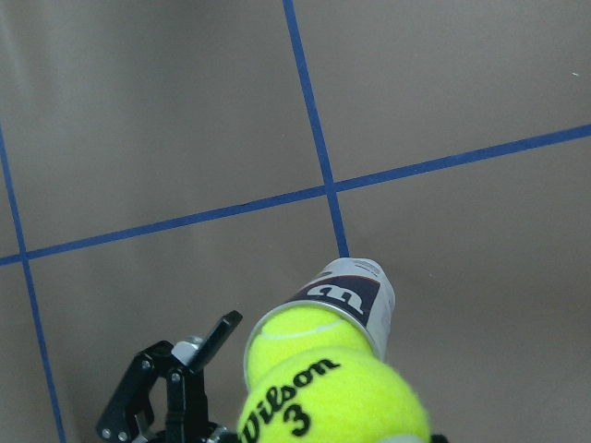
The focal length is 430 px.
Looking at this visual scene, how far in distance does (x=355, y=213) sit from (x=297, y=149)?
9.0 centimetres

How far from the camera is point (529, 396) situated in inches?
15.67

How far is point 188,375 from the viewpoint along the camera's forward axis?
0.303 metres

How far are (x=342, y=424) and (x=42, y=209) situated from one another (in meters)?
0.525

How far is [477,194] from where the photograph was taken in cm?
40.1

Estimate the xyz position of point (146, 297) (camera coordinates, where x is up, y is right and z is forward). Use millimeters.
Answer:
(-92, -176, 502)

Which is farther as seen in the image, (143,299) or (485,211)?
(143,299)

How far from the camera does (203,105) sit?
0.470m

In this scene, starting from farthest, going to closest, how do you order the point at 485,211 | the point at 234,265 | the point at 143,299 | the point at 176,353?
the point at 143,299 → the point at 234,265 → the point at 485,211 → the point at 176,353

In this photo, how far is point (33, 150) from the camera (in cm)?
53.4

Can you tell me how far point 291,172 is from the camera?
0.448 m

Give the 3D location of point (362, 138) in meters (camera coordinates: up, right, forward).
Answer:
(0.081, 0.067, 0.427)

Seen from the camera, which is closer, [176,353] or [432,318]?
[176,353]

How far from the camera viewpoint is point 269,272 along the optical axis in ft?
1.510

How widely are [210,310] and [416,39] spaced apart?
0.356 meters

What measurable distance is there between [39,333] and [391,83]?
1.722 feet

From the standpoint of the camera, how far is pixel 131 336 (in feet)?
1.674

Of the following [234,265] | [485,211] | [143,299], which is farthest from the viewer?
[143,299]

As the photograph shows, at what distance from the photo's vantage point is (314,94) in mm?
437

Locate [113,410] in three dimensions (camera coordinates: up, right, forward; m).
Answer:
(-0.142, -0.136, 0.317)

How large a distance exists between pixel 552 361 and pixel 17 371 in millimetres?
631

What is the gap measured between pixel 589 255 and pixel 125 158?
490 millimetres

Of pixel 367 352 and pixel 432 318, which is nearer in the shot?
pixel 367 352
